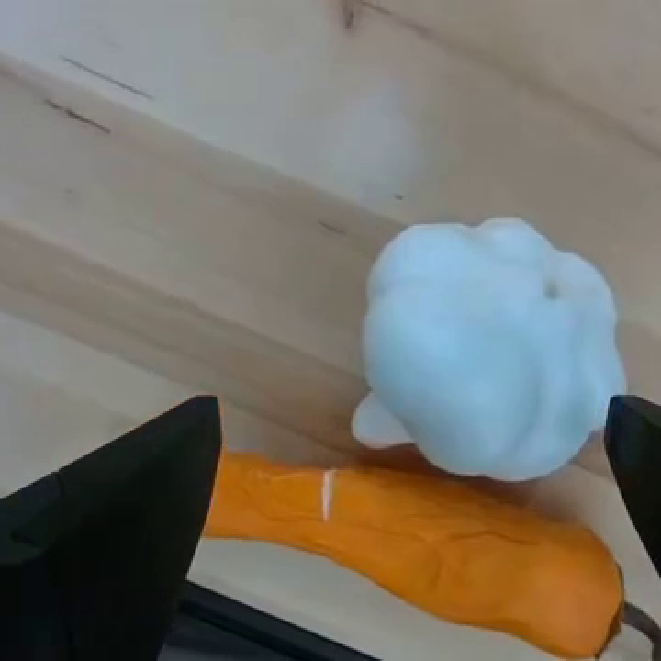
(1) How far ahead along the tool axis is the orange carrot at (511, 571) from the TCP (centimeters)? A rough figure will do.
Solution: roughly 2 centimeters
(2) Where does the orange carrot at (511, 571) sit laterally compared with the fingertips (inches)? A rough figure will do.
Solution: right: 1 inch
